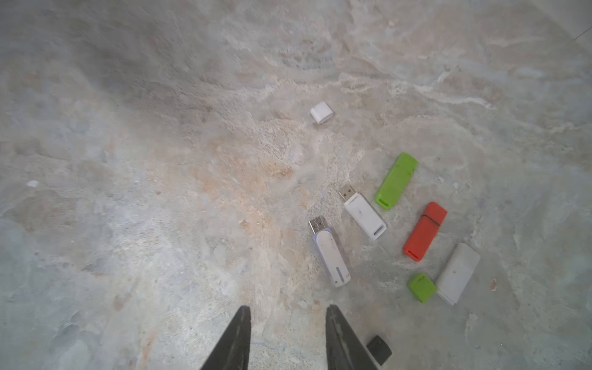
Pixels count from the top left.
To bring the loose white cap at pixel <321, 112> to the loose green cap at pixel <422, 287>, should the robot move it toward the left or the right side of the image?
right
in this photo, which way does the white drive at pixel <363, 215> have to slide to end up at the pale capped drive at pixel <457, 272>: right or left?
right
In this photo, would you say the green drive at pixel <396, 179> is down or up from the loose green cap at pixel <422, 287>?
up
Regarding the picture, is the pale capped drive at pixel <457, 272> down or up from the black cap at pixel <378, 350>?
up
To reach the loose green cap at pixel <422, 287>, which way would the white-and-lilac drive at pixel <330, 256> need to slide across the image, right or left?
right
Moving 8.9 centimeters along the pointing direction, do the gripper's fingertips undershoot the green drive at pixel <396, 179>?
yep
